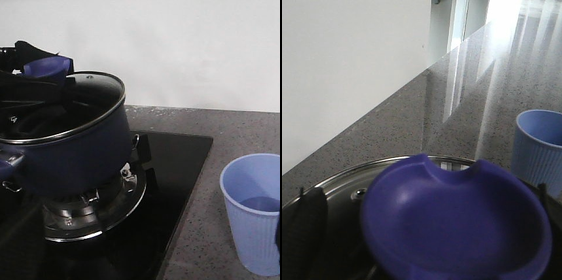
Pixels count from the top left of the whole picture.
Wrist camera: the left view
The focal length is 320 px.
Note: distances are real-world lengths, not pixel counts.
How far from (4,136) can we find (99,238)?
0.164 meters

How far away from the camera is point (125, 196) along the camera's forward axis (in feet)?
1.435

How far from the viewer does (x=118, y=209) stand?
0.419 meters

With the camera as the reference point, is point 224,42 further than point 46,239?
Yes

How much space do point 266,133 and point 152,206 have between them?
23.2 centimetres

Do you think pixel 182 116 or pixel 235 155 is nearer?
pixel 235 155

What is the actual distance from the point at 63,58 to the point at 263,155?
0.801 feet

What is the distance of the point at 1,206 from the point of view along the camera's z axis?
18.98 inches

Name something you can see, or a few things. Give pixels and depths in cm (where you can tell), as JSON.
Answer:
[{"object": "glass lid", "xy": [94, 96]}, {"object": "light-blue cup", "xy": [260, 217], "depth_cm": 25.4}, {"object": "pot", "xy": [70, 158], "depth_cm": 32.5}, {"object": "purple knob", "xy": [47, 67], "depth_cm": 36.2}]

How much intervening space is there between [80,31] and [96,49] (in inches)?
1.73

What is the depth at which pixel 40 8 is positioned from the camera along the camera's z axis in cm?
64.1

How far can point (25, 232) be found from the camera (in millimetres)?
102

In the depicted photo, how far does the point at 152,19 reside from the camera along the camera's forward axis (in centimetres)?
56.3

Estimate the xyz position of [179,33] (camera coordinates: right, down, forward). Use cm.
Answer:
(6.9, -18.5, 55.6)

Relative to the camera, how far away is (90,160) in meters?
0.337

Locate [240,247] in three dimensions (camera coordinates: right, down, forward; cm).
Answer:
(9.8, 10.4, 30.4)

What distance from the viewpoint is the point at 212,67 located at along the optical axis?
0.566 meters

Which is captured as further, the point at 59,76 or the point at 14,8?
the point at 14,8
